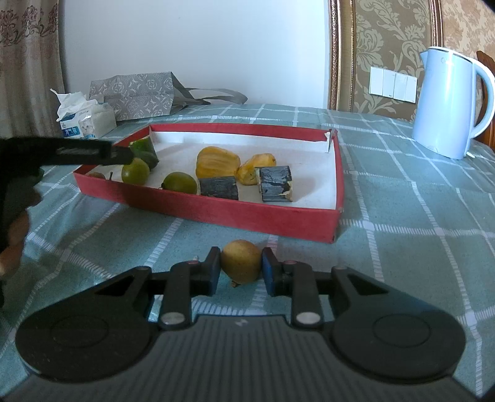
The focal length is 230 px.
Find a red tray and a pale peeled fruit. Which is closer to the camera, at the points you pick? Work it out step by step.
Red tray: at (310, 224), depth ≈ 17.0 cm
Pale peeled fruit: at (239, 257), depth ≈ 12.4 cm
Compare the depths: 12.4 < 17.0
Closer to the camera: pale peeled fruit
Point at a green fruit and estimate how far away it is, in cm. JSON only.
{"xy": [135, 173], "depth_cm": 23.9}
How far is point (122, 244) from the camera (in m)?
0.19
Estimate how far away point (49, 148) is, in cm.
11.2
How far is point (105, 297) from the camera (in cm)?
6.0
